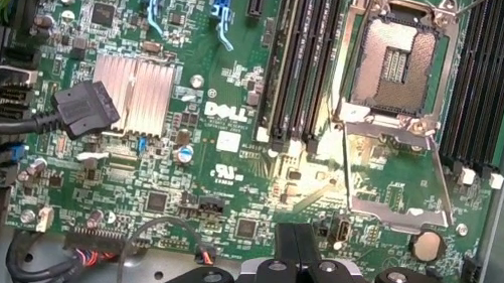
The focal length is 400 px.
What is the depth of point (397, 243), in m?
0.266
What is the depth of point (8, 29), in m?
0.214
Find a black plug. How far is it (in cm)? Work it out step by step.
Pixel: (86, 111)
Edge pixels: (59, 120), (109, 98)
Size in the image = √((109 - 59)² + (120 - 98)²) = 55 px
Actual size ≈ 2.4 cm
Depth = focal length × actual size / size in the image = 400 × 2.4 / 55 = 17.5 cm
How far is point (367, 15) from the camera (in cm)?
22.2
